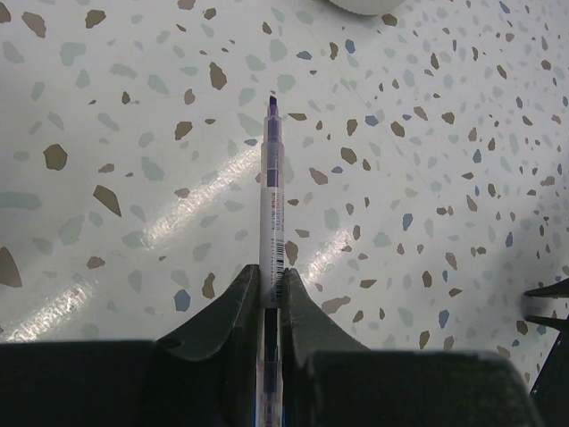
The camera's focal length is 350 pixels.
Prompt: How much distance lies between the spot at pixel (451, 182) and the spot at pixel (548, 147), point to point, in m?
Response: It comes to 0.188 m.

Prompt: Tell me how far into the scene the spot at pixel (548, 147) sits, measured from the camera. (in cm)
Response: I'd estimate 45.0 cm.

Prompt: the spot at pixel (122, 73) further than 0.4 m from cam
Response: No

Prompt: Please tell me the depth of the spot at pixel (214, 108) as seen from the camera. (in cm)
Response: The camera is 29.5 cm from the spot at pixel (214, 108).

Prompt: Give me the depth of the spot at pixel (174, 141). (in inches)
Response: Somewhere near 11.0 in.

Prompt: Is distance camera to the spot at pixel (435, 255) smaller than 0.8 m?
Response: Yes

